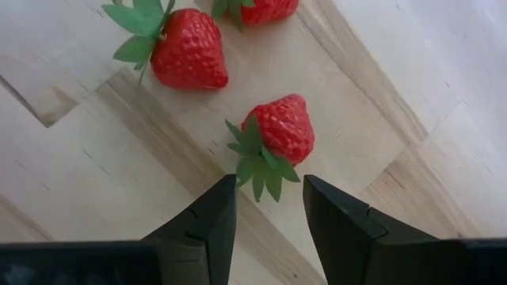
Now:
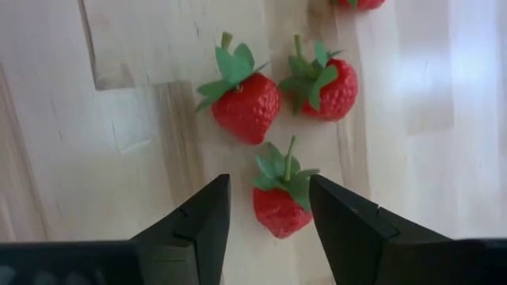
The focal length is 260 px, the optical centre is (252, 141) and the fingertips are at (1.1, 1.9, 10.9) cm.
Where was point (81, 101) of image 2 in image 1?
[41, 145]
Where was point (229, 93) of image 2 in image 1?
[157, 47]
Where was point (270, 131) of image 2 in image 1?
[231, 63]
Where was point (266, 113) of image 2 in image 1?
[201, 42]
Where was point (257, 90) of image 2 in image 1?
[178, 26]
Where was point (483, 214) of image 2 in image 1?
out of view
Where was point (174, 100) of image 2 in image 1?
[123, 93]
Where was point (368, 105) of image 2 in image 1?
out of view
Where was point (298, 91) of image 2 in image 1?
[230, 4]
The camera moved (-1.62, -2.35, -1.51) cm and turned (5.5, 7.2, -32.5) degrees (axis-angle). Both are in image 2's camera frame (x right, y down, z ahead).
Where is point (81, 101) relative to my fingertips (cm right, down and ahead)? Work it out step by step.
Match in image 1: (41, 145)
Lens distortion: small
With the camera's turn undone = (41, 145) rotated by (-5.5, -7.2, 32.5) degrees = (15, 35)
Parallax in x = 15 - 81 = -66 px
Pixels from centre = 15 - 252 = -237 px
Depth = (focal length · move right - pixels from centre · move ahead) / parallax = (260 · (-1.62) - (-237) · (-1.51)) / (-66) = (-421.2 - 357.87) / (-66) = -779.07 / (-66) = 11.8 cm
Right of the camera = (x - centre x) · depth / focal length = (81 - 252) · 11.8 / 260 = -7.8 cm
Down from the camera = (y - centre y) · depth / focal length = (101 - 141) · 11.8 / 260 = -1.8 cm
From the fingertips = (right, down, depth) - fingertips = (-7.8, -1.8, 11.8) - (1.1, 1.9, 10.9) = (-8.9, -3.7, 0.9) cm
Between the fingers? no
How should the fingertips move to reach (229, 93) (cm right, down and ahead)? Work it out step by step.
Match in image 1: (157, 47)
Lens distortion: small
With the camera's turn undone = (157, 47) rotated by (-5.5, -7.2, 32.5) degrees = (185, 25)
Parallax in y = 25 - 93 = -68 px
Pixels from centre = 25 - 141 = -116 px
Depth = (focal length · move down - pixels from centre · move ahead) / parallax = (260 · (-2.35) - (-116) · (-1.51)) / (-68) = (-611 - 175.16) / (-68) = -786.16 / (-68) = 11.6 cm
Right of the camera = (x - centre x) · depth / focal length = (229 - 252) · 11.6 / 260 = -1.0 cm
Down from the camera = (y - centre y) · depth / focal length = (93 - 141) · 11.6 / 260 = -2.1 cm
From the fingertips = (right, down, depth) - fingertips = (-1.0, -2.1, 11.6) - (1.1, 1.9, 10.9) = (-2.1, -4.0, 0.7) cm
Between the fingers? no
